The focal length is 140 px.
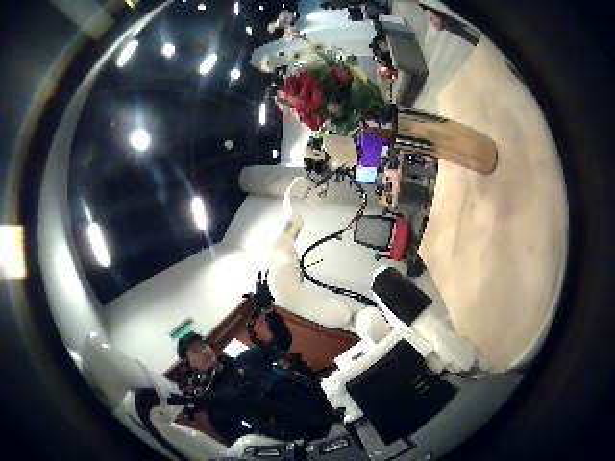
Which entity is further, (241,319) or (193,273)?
(193,273)

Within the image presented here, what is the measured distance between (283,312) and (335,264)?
37.30 inches

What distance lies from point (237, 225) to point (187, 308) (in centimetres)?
165.3

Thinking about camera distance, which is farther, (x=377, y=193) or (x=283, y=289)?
(x=377, y=193)

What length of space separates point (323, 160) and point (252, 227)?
2.304 m

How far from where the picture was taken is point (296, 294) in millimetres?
417

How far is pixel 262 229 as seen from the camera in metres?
2.414

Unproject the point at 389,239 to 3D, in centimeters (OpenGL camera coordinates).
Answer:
(112.3, -15.9, -173.9)

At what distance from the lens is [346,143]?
1.240 feet

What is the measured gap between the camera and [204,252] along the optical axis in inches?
83.10

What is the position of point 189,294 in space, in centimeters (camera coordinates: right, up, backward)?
(-135.6, -80.5, -133.7)

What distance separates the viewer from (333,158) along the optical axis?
38.8cm

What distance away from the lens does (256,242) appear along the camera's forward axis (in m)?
2.297

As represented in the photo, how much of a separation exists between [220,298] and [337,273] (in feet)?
4.941

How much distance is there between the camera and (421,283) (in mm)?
1425

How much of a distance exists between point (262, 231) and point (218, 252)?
82.7 cm

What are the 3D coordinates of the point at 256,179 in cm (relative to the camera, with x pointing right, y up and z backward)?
(-86.7, 87.6, -253.9)

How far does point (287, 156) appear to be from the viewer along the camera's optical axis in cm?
391.5

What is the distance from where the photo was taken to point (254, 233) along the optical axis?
240.1cm

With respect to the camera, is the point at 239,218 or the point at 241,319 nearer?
the point at 241,319

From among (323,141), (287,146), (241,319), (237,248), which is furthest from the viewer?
(287,146)

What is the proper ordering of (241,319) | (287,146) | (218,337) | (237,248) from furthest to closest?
(287,146) > (237,248) > (241,319) > (218,337)

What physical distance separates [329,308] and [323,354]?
1.323 metres
